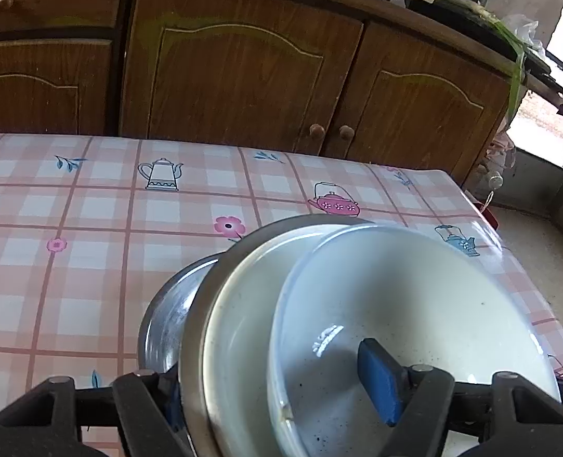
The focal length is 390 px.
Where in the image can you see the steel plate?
[163, 321]

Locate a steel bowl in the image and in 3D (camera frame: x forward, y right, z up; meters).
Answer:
(199, 316), at (0.105, -0.023, -0.024)

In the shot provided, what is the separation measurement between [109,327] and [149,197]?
0.542 feet

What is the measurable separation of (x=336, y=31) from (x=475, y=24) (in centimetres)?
32.5

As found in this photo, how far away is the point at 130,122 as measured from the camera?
610mm

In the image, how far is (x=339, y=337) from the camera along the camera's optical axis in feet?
0.47

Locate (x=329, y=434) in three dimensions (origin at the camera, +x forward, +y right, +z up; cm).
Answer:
(12.6, 1.7, -7.4)

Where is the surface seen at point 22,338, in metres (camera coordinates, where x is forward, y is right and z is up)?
(0.227, -0.188, -0.075)

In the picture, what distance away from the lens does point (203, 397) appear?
0.09 meters

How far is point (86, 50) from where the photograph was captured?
0.52 metres

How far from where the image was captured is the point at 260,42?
573 millimetres

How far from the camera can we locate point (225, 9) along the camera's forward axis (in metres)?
0.53

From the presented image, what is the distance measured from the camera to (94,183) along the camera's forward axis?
0.38 m

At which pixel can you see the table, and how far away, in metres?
(28, 232), 0.302 metres

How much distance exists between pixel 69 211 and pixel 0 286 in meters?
0.11

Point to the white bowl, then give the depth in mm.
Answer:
[418,305], 156 mm

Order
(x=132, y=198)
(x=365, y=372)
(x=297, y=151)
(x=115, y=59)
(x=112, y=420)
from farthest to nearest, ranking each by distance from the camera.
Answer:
(x=297, y=151), (x=115, y=59), (x=132, y=198), (x=365, y=372), (x=112, y=420)

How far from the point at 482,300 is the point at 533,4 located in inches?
57.22

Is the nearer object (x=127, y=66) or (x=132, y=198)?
(x=132, y=198)

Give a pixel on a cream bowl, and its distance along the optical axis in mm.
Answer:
(236, 326), 104 mm

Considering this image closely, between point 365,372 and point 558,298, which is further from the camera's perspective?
point 558,298

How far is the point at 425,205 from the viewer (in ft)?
1.76
